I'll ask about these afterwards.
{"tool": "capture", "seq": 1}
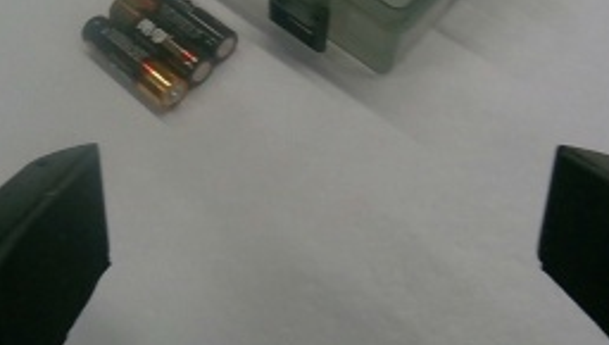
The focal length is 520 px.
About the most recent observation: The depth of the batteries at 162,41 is 0.20 metres.
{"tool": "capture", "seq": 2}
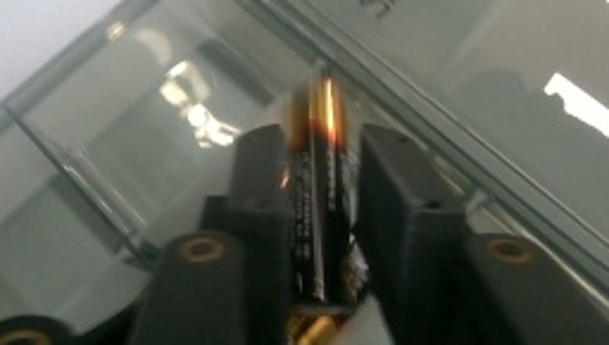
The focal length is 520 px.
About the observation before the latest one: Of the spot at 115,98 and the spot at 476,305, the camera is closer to the spot at 476,305.
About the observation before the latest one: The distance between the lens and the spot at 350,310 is 0.17 metres.
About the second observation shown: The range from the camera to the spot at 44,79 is 0.16 metres.
